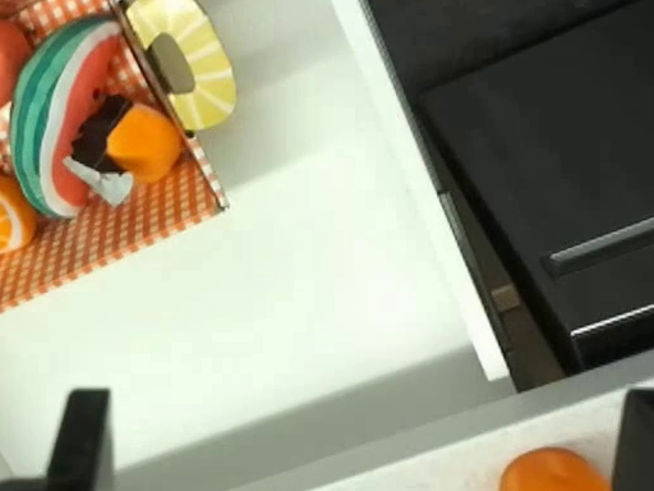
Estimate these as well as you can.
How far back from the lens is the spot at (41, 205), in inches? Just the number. 23.3
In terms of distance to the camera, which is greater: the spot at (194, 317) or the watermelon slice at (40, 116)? spot at (194, 317)
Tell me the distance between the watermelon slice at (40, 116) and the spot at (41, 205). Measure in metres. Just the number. 0.066
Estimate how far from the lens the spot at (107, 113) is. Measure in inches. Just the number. 22.3
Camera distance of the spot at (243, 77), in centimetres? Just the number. 60.5
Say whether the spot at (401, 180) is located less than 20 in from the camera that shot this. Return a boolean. false
